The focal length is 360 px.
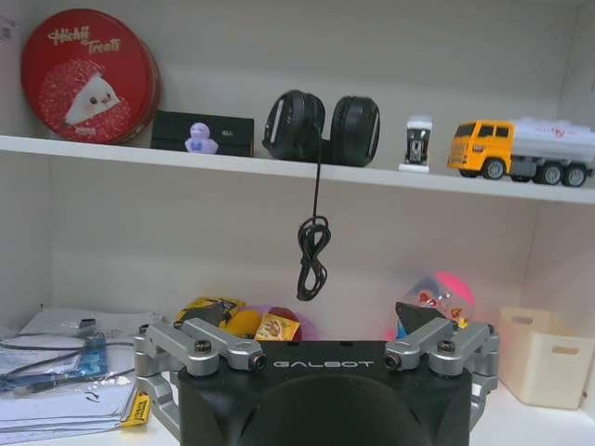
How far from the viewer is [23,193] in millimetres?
628

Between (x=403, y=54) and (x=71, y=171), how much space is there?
66.5cm

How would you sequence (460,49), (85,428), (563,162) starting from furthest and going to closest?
(460,49) > (563,162) > (85,428)

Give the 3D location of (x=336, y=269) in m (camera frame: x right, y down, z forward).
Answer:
(0.085, 0.088, 0.726)

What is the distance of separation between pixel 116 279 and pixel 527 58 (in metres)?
0.893

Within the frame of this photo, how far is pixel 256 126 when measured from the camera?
0.678m

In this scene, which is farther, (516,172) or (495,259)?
(495,259)

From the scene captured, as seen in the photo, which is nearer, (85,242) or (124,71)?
(124,71)

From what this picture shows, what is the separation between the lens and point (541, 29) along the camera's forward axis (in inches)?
25.72

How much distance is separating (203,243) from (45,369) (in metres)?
0.320

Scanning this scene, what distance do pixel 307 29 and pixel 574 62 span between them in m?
0.482

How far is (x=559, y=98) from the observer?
67.3cm

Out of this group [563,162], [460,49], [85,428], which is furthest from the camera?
[460,49]

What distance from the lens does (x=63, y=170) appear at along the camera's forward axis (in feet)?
2.273

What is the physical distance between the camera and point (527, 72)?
66.6cm

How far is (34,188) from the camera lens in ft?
2.153

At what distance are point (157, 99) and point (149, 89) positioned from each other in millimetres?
38

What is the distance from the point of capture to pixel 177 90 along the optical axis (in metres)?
0.668

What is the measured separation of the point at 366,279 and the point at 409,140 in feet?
1.015

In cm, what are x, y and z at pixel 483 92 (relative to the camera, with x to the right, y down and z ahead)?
(35.5, -24.9, 67.1)

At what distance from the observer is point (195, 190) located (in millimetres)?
699

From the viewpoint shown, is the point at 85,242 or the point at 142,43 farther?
the point at 85,242

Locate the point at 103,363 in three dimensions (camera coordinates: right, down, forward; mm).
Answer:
(-281, 204, 533)
